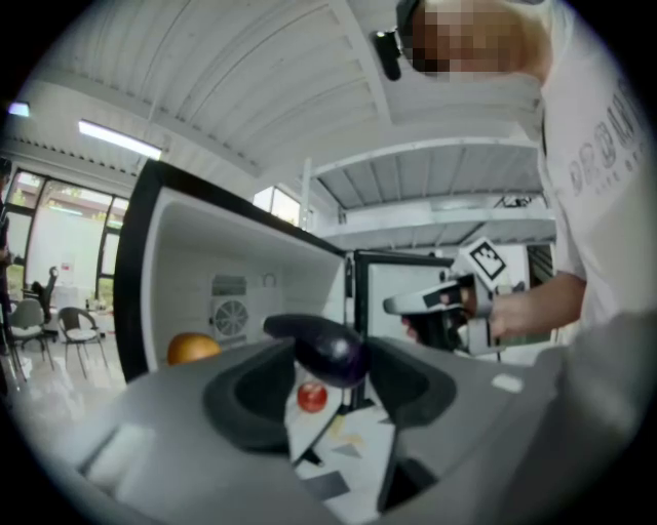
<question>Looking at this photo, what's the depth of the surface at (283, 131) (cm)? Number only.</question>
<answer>146.0</answer>
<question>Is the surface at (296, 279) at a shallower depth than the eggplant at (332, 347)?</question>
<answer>nope</answer>
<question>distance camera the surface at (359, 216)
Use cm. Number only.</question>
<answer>139.6</answer>
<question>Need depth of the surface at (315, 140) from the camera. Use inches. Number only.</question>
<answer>64.6</answer>
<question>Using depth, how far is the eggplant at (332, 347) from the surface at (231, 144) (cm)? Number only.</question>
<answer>249.2</answer>
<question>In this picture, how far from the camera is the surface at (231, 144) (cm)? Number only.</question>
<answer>151.7</answer>
